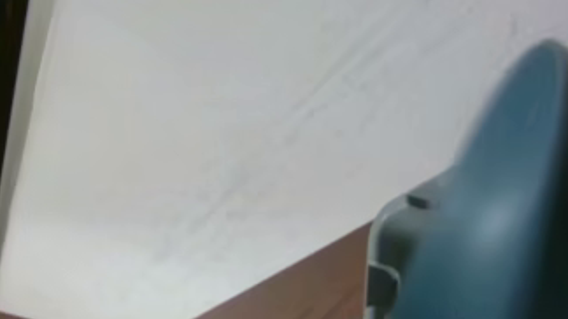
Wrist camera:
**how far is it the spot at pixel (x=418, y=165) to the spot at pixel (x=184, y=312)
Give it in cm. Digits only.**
61.8

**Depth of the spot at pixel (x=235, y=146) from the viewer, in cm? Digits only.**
51.0

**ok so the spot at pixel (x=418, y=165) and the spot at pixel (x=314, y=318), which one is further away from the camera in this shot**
spot at pixel (x=314, y=318)

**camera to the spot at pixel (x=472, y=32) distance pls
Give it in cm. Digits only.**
37.0

